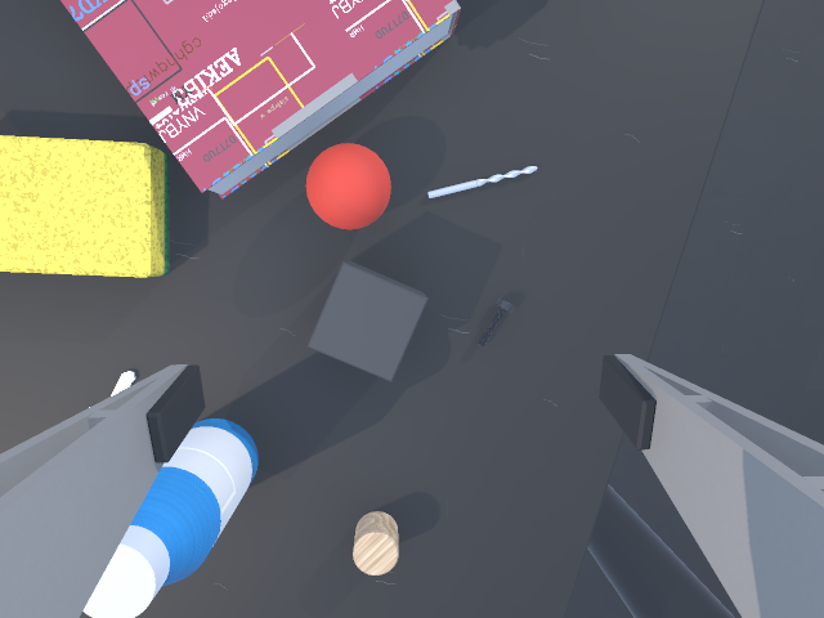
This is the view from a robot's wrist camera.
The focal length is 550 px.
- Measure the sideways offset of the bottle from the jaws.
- Left by 3.5 inches
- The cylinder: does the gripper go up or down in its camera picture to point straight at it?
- Down
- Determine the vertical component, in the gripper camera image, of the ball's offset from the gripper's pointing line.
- Up by 0.8 inches
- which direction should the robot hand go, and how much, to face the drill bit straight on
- Right by 1.7 inches, up by 0.7 inches
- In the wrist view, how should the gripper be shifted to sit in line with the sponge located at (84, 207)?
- Left by 6.1 inches, up by 0.3 inches
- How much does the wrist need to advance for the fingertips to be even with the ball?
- 6.6 inches
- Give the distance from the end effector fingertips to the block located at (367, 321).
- 6.2 inches
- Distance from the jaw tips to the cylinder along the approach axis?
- 5.6 inches
